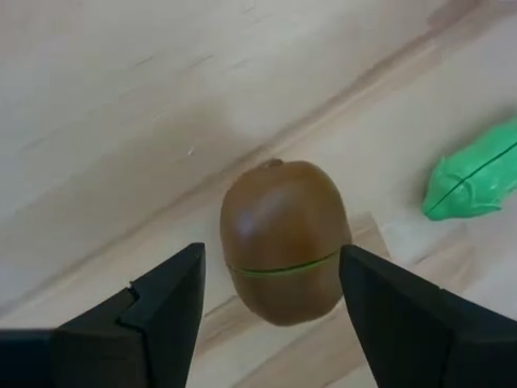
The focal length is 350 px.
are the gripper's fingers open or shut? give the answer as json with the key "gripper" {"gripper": "open"}
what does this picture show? a brown, rounded toy fruit with a thin green line around it sits on a wooden surface near the black fingers of a gripper, with part of a shiny green object at the right edge.
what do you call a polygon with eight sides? an octagon
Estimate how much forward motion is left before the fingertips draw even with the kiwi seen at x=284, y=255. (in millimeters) 23
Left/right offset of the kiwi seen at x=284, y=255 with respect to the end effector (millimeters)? right: 6
